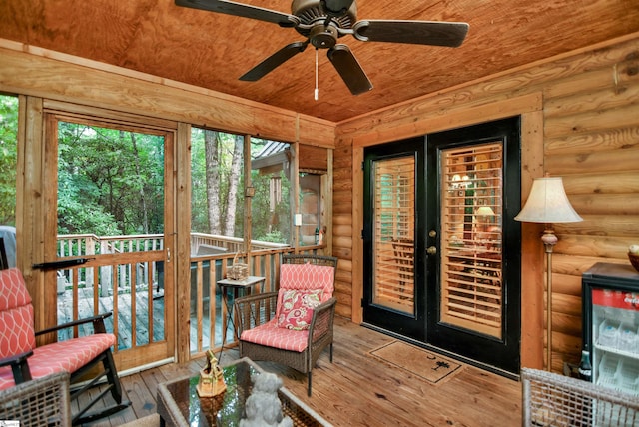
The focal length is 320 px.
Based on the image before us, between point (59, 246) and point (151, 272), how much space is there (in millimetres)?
724

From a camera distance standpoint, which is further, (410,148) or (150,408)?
(410,148)

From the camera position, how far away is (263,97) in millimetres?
3418

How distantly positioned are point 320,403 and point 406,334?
1.48 meters

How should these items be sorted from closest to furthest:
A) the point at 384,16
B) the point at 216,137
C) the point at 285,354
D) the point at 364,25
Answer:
the point at 364,25 < the point at 384,16 < the point at 285,354 < the point at 216,137

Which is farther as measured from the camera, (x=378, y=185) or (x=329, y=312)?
(x=378, y=185)

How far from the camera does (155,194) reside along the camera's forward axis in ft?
9.84

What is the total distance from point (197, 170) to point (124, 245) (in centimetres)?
94

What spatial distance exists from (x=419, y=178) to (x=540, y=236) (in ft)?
4.01

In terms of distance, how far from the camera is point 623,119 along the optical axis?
224 cm

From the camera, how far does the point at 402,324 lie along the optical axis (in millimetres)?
3551

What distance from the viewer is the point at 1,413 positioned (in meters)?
1.12

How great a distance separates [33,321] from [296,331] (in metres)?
1.90

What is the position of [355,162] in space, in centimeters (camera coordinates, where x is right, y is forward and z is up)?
(47, 411, 65)

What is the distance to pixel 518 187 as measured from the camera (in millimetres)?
2709

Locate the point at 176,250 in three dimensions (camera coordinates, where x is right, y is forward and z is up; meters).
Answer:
(-1.36, 3.04, -0.35)

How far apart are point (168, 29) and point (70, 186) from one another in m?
1.49

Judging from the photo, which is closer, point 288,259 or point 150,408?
point 150,408

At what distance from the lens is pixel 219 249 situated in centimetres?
337

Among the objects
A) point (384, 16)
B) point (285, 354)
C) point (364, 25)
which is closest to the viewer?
point (364, 25)

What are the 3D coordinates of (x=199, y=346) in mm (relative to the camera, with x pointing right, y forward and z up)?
(-1194, 3188, -1318)

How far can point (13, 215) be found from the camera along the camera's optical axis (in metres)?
2.33

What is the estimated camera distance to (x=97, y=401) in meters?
2.19
